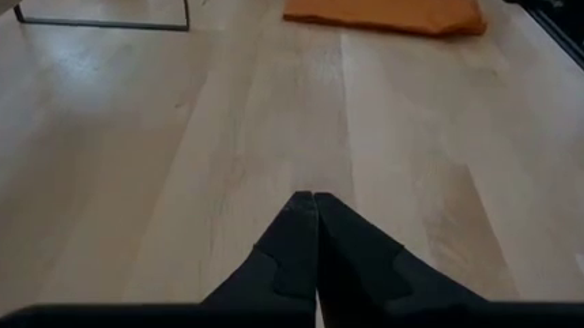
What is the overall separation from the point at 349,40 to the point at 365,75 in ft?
0.249

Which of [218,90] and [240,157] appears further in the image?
[218,90]

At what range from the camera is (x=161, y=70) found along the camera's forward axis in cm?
41.4

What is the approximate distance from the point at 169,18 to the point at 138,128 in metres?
0.218

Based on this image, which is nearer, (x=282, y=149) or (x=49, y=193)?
(x=49, y=193)

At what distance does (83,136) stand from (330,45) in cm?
26.5

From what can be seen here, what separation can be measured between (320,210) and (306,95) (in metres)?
0.304

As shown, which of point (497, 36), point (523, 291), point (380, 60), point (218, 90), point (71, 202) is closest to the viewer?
point (523, 291)

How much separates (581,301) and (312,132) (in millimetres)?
200

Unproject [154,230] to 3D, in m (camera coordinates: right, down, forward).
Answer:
(-0.084, 0.040, 0.267)

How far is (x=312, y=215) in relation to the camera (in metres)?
0.091

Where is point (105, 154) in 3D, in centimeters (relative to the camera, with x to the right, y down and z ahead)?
(-13.7, -0.7, 31.9)

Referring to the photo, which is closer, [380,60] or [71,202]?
[71,202]

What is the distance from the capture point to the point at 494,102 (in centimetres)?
39.6

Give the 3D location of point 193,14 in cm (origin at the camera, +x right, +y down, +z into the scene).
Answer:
(-11.8, -18.0, 51.5)

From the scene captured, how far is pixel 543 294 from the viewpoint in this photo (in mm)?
249

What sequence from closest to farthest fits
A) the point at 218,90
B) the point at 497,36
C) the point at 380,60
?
the point at 218,90 < the point at 380,60 < the point at 497,36

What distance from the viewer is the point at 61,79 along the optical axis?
15.52 inches

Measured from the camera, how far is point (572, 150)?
1.140ft

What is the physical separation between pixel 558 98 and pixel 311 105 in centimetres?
22.9

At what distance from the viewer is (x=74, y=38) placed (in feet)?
1.501

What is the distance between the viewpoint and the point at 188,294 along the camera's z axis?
0.236m

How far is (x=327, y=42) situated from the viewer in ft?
1.544
